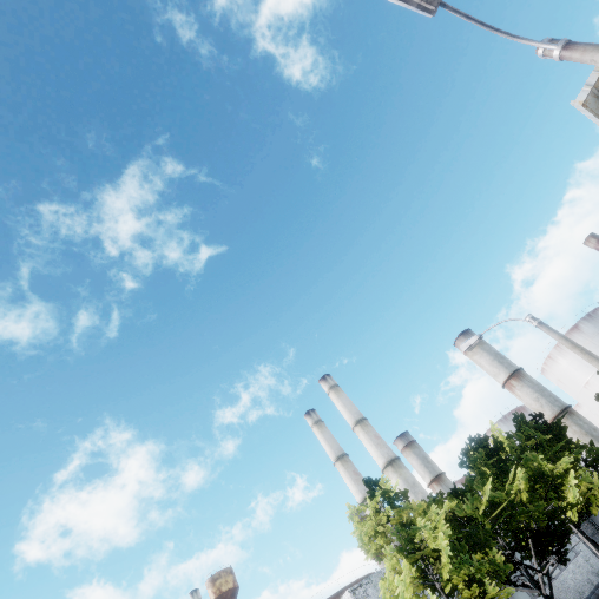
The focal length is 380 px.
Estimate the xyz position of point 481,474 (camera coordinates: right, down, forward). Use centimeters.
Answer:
(885, 849, 1739)

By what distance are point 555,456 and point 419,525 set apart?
35.0 ft

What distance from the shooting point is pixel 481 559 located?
14.3m

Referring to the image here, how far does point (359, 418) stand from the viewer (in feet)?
152

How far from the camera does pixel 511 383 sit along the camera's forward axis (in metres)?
75.7

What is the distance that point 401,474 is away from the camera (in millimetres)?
40283

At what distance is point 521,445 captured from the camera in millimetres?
20690

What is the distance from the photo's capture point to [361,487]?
150 ft

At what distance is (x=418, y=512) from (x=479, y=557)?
263cm

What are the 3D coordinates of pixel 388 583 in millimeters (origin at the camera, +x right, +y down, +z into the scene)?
(3403, 10678, 13459)

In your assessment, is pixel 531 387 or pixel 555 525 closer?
pixel 555 525

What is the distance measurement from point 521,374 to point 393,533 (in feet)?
246

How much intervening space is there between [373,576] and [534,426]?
12.4 metres

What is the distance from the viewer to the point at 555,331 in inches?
457

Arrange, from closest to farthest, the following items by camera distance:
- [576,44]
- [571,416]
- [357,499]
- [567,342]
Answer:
1. [576,44]
2. [567,342]
3. [357,499]
4. [571,416]

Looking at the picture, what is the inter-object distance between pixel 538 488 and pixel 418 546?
6.92 m

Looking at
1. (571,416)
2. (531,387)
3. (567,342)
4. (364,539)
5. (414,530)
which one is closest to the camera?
(567,342)

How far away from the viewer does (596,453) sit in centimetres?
3196

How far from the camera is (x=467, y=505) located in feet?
50.2

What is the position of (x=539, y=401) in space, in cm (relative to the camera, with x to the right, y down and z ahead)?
(4746, 2031, 7136)

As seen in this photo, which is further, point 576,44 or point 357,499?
point 357,499

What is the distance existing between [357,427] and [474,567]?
32.7 m
